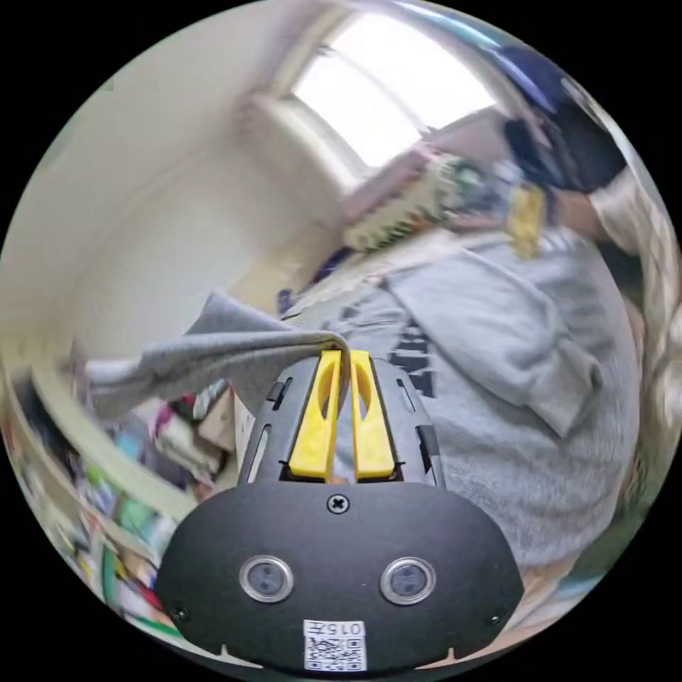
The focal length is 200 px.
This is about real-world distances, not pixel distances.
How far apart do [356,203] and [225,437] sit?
347.1 centimetres

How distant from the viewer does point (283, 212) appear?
3.286 m

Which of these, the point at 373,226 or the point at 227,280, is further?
the point at 227,280

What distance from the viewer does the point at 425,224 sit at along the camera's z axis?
1532 mm

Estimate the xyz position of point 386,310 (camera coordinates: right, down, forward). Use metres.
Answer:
(0.207, -0.177, 0.931)

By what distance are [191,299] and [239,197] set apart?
208.5cm

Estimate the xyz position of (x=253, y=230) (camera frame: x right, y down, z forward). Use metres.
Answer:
(-1.647, -2.144, 3.078)

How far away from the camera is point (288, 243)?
3.429 metres

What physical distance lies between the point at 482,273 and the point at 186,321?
3.729m

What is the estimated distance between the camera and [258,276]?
10.594ft

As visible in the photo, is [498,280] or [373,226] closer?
[498,280]

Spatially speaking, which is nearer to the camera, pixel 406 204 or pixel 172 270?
pixel 406 204

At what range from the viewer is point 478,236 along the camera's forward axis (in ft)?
2.880

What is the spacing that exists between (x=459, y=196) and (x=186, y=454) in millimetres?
4371

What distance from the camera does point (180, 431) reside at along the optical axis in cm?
222.7

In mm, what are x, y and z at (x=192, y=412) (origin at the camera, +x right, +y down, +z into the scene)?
(-2194, 934, 2330)

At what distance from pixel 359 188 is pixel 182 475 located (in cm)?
531.5

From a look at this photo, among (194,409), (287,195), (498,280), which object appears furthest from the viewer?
(287,195)

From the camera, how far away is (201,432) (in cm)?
215.5

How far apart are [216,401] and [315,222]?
3706mm

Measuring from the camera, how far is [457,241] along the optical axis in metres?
0.993

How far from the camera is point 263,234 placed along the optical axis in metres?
3.186

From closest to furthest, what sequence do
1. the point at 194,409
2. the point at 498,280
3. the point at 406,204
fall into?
the point at 498,280 → the point at 406,204 → the point at 194,409
